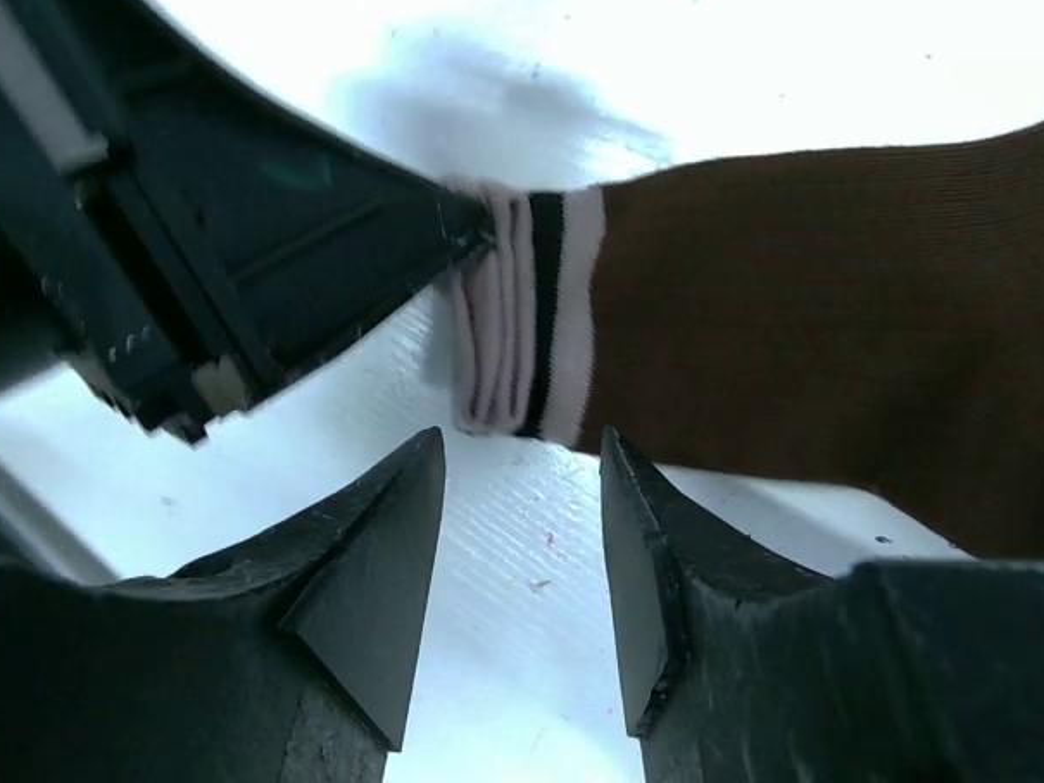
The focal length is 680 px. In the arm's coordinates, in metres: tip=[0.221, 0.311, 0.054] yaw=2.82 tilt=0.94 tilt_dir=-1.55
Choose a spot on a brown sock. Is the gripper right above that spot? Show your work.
Brown sock: pixel (858, 318)
Where the gripper would land: (592, 430)
Error right in the picture ~ 0.067 m
Error up in the picture ~ 0.030 m
Picture right, in the arm's axes = (cos(yaw), sin(yaw)) = (cos(2.82), sin(2.82)) = (-0.949, 0.316)
Picture up, in the arm's axes = (-sin(yaw), cos(yaw)) = (-0.316, -0.949)
Move = error right * picture right + error up * picture up = 0.067 * (-0.949, 0.316) + 0.030 * (-0.316, -0.949) = (-0.073, -0.007) m
New position = tip + move = (0.221, 0.311) + (-0.073, -0.007) = (0.148, 0.304) m
Length of the move = sqrt((-0.073)**2 + (-0.007)**2) = 0.073 m
Lined up (within 0.02 m)? 0.073 >= 0.02, so no
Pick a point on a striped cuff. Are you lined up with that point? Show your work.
Striped cuff: pixel (523, 325)
Where the gripper would land: (592, 430)
Error right in the picture ~ -0.019 m
Error up in the picture ~ 0.029 m
Picture right, in the arm's axes = (cos(yaw), sin(yaw)) = (cos(2.82), sin(2.82)) = (-0.949, 0.316)
Picture up, in the arm's axes = (-sin(yaw), cos(yaw)) = (-0.316, -0.949)
Move = error right * picture right + error up * picture up = -0.019 * (-0.949, 0.316) + 0.029 * (-0.316, -0.949) = (0.009, -0.034) m
New position = tip + move = (0.221, 0.311) + (0.009, -0.034) = (0.230, 0.277) m
Length of the move = sqrt(0.009**2 + (-0.034)**2) = 0.035 m
Lined up (within 0.02 m)? 0.035 >= 0.02, so no
